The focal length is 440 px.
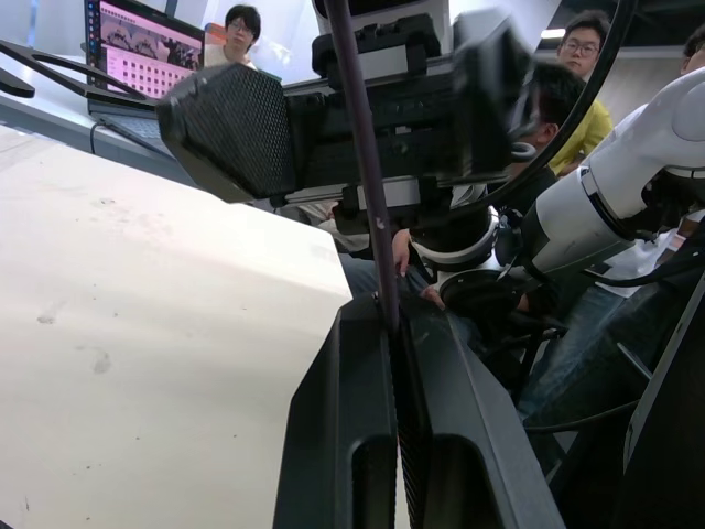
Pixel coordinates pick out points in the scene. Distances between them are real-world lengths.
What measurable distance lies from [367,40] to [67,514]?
23.6cm

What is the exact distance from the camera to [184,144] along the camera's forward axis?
0.089m

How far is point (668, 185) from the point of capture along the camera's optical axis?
0.247m

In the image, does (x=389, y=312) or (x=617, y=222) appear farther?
(x=617, y=222)

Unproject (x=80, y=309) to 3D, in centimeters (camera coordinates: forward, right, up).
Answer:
(32.4, -20.5, -3.3)

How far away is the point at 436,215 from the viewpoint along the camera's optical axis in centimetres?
14.5

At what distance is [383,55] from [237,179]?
0.172 feet

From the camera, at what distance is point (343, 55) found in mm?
66

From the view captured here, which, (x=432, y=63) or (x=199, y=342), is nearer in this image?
(x=432, y=63)

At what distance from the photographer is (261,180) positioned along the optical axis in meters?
0.114

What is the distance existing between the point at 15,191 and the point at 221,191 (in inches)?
17.85

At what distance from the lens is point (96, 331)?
310mm

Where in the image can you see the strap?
[368,144]

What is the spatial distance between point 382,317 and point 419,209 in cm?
6.9

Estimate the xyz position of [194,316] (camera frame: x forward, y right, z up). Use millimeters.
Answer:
(376, -138, -45)

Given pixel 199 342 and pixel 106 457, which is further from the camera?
pixel 199 342

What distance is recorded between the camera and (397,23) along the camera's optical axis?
12.0cm

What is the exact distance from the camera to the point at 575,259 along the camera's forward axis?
0.306 m
